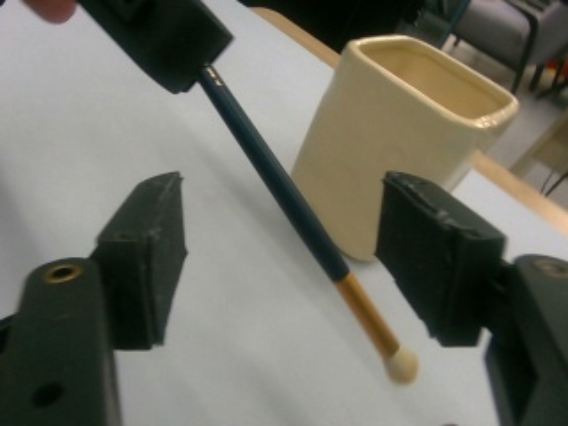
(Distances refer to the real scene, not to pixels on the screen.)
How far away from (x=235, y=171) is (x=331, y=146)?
85 millimetres

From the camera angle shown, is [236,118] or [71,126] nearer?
[236,118]

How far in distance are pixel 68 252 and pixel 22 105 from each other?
0.135m

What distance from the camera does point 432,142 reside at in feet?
0.608

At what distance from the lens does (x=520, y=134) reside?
8.510ft

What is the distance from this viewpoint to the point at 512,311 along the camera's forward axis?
7.1 cm

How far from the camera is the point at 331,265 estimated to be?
0.415ft

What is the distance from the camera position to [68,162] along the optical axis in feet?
0.763

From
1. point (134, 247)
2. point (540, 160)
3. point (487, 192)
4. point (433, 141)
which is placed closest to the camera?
point (134, 247)

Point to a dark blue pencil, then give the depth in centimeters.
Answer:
(279, 181), 12.3 centimeters

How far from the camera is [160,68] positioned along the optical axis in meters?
0.105

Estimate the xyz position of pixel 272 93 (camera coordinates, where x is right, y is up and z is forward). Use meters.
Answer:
(-0.012, 0.118, 0.382)

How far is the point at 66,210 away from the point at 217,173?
0.335ft

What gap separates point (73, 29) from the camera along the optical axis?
345 mm

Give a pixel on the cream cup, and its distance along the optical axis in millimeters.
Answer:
(398, 125), 191 millimeters

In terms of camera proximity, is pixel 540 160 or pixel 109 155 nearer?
pixel 109 155

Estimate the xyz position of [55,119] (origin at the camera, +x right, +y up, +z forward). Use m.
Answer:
(-0.159, 0.065, 0.256)

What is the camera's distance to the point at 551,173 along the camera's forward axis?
1.404 metres

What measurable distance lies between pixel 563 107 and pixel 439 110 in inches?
156.55
